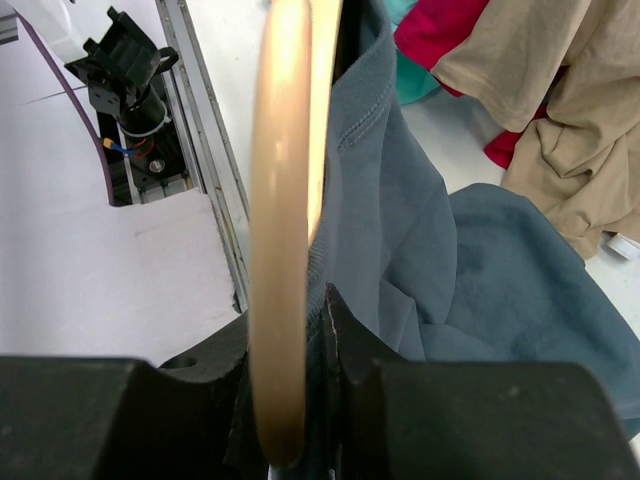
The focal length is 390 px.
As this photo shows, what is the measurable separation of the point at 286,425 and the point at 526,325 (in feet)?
1.262

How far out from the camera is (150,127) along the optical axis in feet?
1.657

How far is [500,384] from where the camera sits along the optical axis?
0.034 meters

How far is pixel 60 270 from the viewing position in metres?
0.470

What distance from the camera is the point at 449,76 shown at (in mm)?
373

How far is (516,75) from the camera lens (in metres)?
0.354

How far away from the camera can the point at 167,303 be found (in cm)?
44.5

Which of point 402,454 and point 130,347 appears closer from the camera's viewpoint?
point 402,454

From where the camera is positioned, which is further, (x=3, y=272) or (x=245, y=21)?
(x=245, y=21)

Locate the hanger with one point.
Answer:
(280, 250)

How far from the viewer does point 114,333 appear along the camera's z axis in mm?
437

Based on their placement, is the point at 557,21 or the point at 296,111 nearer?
the point at 296,111

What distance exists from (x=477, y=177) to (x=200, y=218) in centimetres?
34.7

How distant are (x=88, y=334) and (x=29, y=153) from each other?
0.939ft

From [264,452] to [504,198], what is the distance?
0.412m

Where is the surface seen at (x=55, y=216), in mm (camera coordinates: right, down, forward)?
(-340, -38, 498)

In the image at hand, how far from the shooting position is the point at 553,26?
30.6 cm

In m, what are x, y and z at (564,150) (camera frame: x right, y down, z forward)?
(0.277, -0.108, 0.440)
